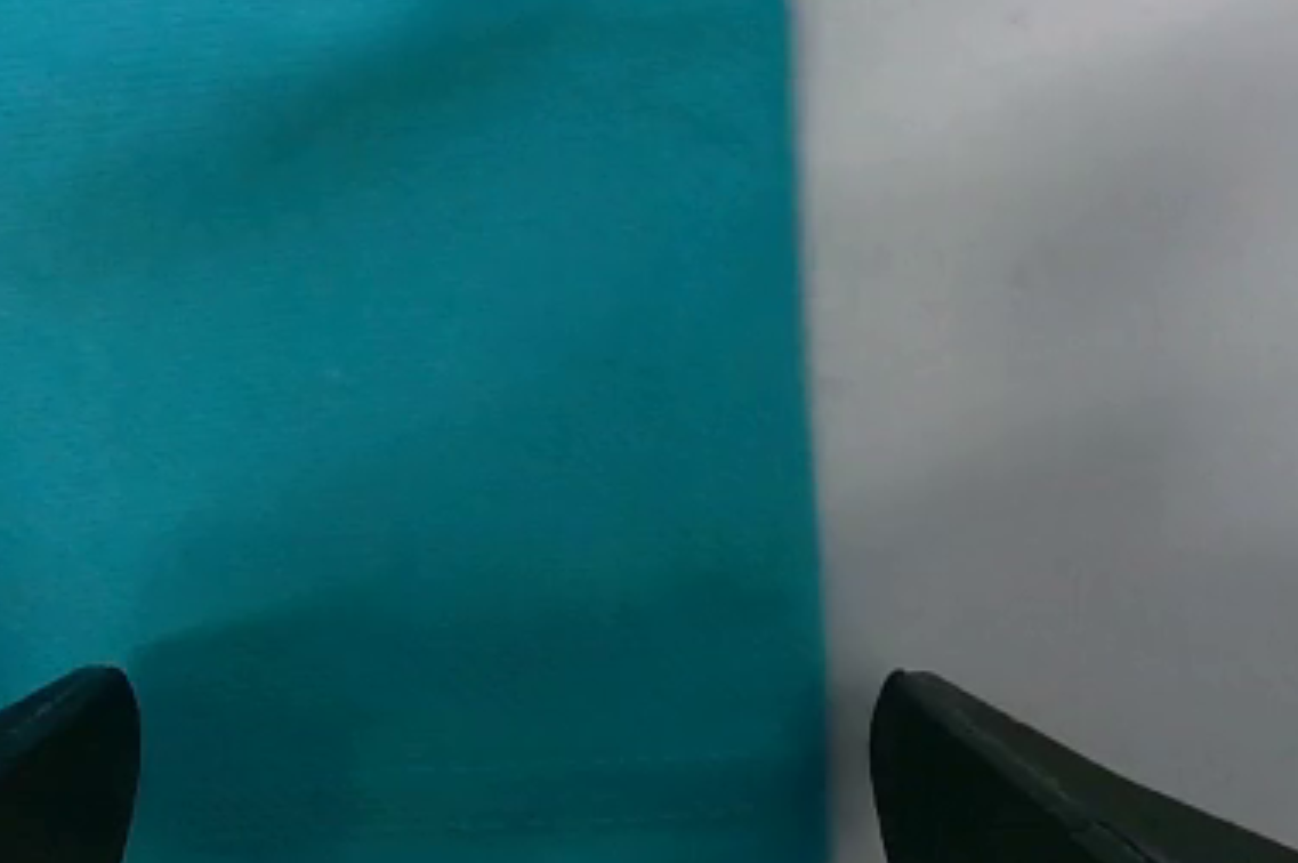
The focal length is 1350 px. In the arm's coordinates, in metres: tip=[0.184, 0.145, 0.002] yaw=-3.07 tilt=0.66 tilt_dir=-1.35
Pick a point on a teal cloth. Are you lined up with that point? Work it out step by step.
Teal cloth: pixel (66, 183)
Where the gripper would land if it went straight down: (476, 682)
Error right in the image ≈ -0.042 m
Error up in the image ≈ 0.054 m
Image right, in the arm's axes = (cos(yaw), sin(yaw)) = (cos(-3.07), sin(-3.07)) = (-0.997, -0.072)
Image up, in the arm's axes = (-sin(yaw), cos(yaw)) = (0.072, -0.997)
Move = error right · image right + error up · image up = -0.042 · (-0.997, -0.072) + 0.054 · (0.072, -0.997) = (0.046, -0.051) m
Target = tip + move = (0.184, 0.145) + (0.046, -0.051) = (0.230, 0.094) m
Length of the move = √(0.046² + (-0.051)²) = 0.069 m
Lined up (within 0.02 m)? 0.069 ≥ 0.02, so no
